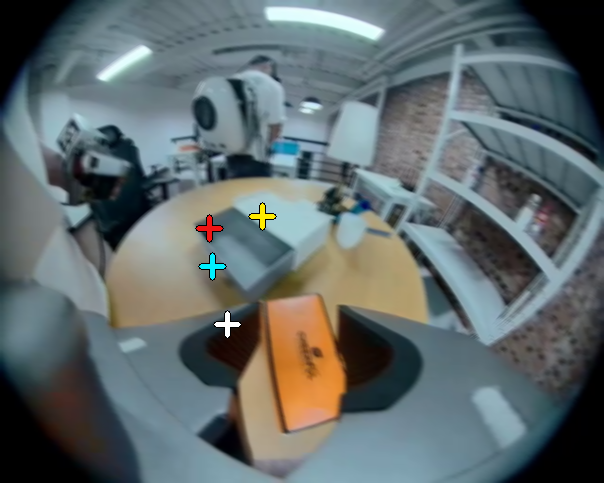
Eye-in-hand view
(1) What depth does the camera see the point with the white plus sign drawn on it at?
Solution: 7.7 cm
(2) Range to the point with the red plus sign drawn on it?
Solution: 32.0 cm
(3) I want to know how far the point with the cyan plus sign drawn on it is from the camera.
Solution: 28.1 cm
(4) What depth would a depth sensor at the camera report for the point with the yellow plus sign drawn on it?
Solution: 31.6 cm
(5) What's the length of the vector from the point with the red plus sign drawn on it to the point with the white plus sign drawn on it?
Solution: 31.8 cm
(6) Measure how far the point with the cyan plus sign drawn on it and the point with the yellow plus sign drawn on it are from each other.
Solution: 15.9 cm
